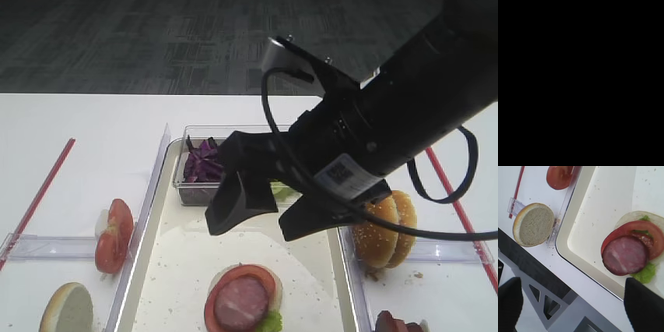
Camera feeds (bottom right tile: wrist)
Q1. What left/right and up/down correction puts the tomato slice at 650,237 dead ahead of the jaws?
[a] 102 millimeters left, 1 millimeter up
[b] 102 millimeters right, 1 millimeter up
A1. b

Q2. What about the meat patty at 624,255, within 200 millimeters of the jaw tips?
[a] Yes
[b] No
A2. a

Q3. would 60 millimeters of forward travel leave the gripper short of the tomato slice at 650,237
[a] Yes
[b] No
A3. a

